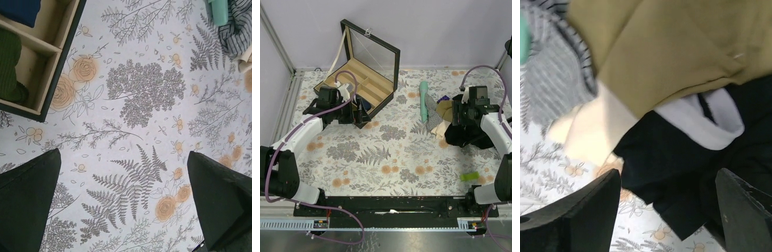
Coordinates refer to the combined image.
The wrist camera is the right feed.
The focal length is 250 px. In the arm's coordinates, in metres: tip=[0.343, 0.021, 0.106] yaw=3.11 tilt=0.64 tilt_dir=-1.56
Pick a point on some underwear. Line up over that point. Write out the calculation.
Underwear: pixel (676, 154)
Where the gripper would land: (670, 154)
Gap right in the picture ≈ 0.005 m
Gap up in the picture ≈ 0.000 m
Picture right, in the arm's axes = (cos(yaw), sin(yaw)) = (cos(3.11), sin(3.11)) = (-1.000, 0.032)
Picture up, in the arm's axes = (-sin(yaw), cos(yaw)) = (-0.032, -1.000)
Move = gap right × picture right + gap up × picture up = 0.005 × (-1.000, 0.032) + 0.000 × (-0.032, -1.000) = (-0.005, 0.000) m
New position = tip + move = (0.343, 0.021) + (-0.005, 0.000) = (0.338, 0.021) m
Length of the move = √((-0.005)² + 0.000²) = 0.005 m
Lined up before moving (within 0.02 m)? 0.005 < 0.02, so yes
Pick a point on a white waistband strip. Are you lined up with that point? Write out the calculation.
White waistband strip: pixel (705, 125)
Where the gripper would land: (670, 154)
Gap right in the picture ≈ 0.025 m
Gap up in the picture ≈ 0.023 m
Picture right, in the arm's axes = (cos(yaw), sin(yaw)) = (cos(3.11), sin(3.11)) = (-1.000, 0.032)
Picture up, in the arm's axes = (-sin(yaw), cos(yaw)) = (-0.032, -1.000)
Move = gap right × picture right + gap up × picture up = 0.025 × (-1.000, 0.032) + 0.023 × (-0.032, -1.000) = (-0.026, -0.022) m
New position = tip + move = (0.343, 0.021) + (-0.026, -0.022) = (0.317, -0.001) m
Length of the move = √((-0.026)² + (-0.022)²) = 0.034 m
Lined up (within 0.02 m)? 0.034 ≥ 0.02, so no
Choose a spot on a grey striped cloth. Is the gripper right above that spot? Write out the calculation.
Grey striped cloth: pixel (557, 70)
Where the gripper would land: (670, 154)
Gap right in the picture ≈ -0.085 m
Gap up in the picture ≈ 0.062 m
Picture right, in the arm's axes = (cos(yaw), sin(yaw)) = (cos(3.11), sin(3.11)) = (-1.000, 0.032)
Picture up, in the arm's axes = (-sin(yaw), cos(yaw)) = (-0.032, -1.000)
Move = gap right × picture right + gap up × picture up = -0.085 × (-1.000, 0.032) + 0.062 × (-0.032, -1.000) = (0.083, -0.065) m
New position = tip + move = (0.343, 0.021) + (0.083, -0.065) = (0.426, -0.044) m
Length of the move = √(0.083² + (-0.065)²) = 0.105 m
Lined up (within 0.02 m)? 0.105 ≥ 0.02, so no
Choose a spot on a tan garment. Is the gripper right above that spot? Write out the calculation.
Tan garment: pixel (711, 41)
Where the gripper would land: (670, 154)
Gap right in the picture ≈ 0.032 m
Gap up in the picture ≈ 0.083 m
Picture right, in the arm's axes = (cos(yaw), sin(yaw)) = (cos(3.11), sin(3.11)) = (-1.000, 0.032)
Picture up, in the arm's axes = (-sin(yaw), cos(yaw)) = (-0.032, -1.000)
Move = gap right × picture right + gap up × picture up = 0.032 × (-1.000, 0.032) + 0.083 × (-0.032, -1.000) = (-0.035, -0.082) m
New position = tip + move = (0.343, 0.021) + (-0.035, -0.082) = (0.308, -0.061) m
Length of the move = √((-0.035)² + (-0.082)²) = 0.089 m
Lined up (within 0.02 m)? 0.089 ≥ 0.02, so no
